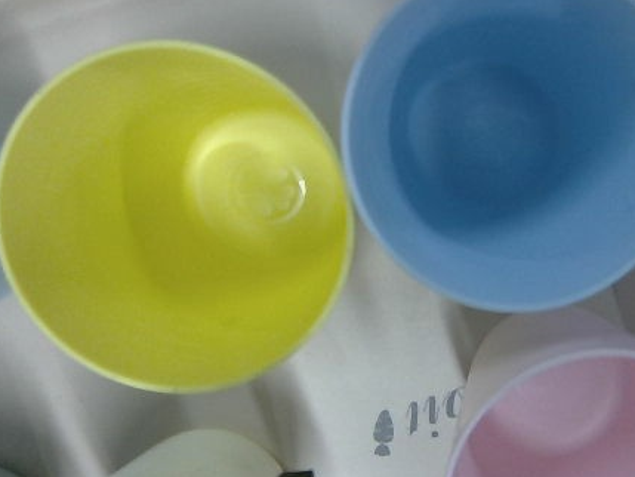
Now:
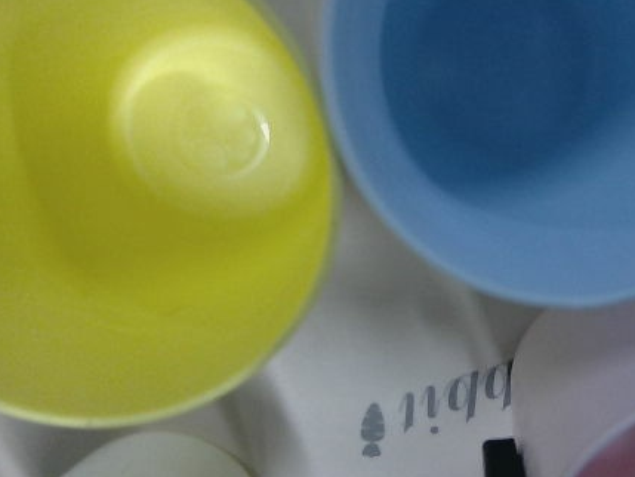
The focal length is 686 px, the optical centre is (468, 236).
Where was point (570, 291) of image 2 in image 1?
[516, 300]
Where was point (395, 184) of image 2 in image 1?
[393, 224]
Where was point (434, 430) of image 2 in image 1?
[434, 434]
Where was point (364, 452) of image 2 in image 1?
[376, 452]
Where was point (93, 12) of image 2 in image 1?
[182, 101]
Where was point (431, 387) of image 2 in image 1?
[432, 397]
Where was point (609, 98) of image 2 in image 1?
[569, 162]
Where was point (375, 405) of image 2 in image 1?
[385, 411]
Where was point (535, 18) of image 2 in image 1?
[513, 100]
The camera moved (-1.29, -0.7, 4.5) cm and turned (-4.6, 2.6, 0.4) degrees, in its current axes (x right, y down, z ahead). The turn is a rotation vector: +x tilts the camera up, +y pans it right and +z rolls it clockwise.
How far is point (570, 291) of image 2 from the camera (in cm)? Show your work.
In image 1: (516, 300)
Lens distortion: small
Corrected for the turn = (516, 300) rotated by (4.6, -2.6, -0.4) degrees = (485, 244)
Parallax in x = 485 - 570 = -85 px
Pixels from centre = 485 - 468 = 17 px
Depth = (focal length * move right - pixels from centre * move ahead) / parallax = (686 * (-1.29) - 17 * 4.5) / (-85) = (-884.94 - 76.5) / (-85) = -961.44 / (-85) = 11.3 cm
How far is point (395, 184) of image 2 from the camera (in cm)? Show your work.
In image 1: (393, 224)
Lens distortion: small
Corrected for the turn = (393, 224) rotated by (4.6, -2.6, -0.4) degrees = (361, 169)
Parallax in x = 361 - 395 = -34 px
Pixels from centre = 361 - 468 = -107 px
Depth = (focal length * move right - pixels from centre * move ahead) / parallax = (686 * (-1.29) - (-107) * 4.5) / (-34) = (-884.94 - (-481.5)) / (-34) = -403.44 / (-34) = 11.9 cm
